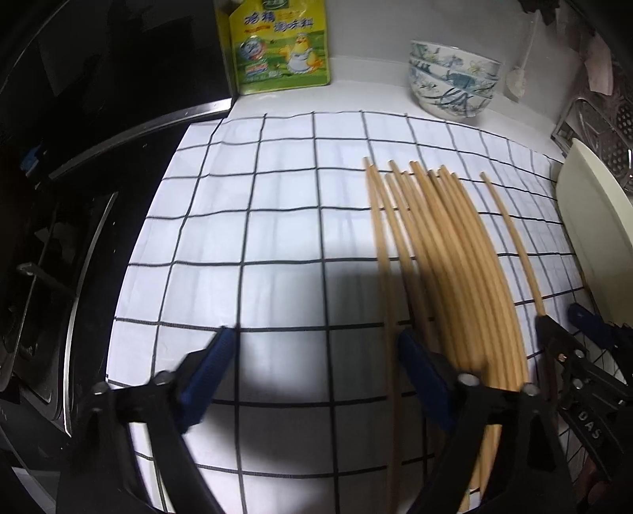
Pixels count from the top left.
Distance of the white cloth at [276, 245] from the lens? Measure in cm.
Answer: 14.3 cm
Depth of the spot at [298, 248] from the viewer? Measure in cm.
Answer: 14.2 cm
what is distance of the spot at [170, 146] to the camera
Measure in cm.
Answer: 21.0 cm
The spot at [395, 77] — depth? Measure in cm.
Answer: 27.3 cm
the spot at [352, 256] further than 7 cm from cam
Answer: yes
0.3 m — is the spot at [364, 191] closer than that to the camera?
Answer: yes
